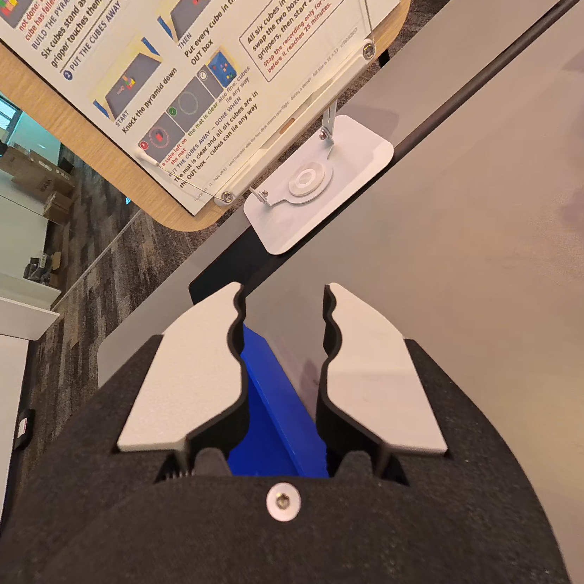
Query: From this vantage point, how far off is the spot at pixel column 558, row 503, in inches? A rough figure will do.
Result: Approx. 8 in.
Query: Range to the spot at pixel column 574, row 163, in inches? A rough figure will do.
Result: Approx. 11 in.
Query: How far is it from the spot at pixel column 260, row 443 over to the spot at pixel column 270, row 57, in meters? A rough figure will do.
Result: Approx. 0.40 m.
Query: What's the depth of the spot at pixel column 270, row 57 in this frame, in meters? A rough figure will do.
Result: Approx. 0.27 m.
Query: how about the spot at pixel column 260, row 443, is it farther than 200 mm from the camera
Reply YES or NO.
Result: YES.
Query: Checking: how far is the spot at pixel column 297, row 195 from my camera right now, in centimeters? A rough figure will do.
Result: Approx. 44 cm.
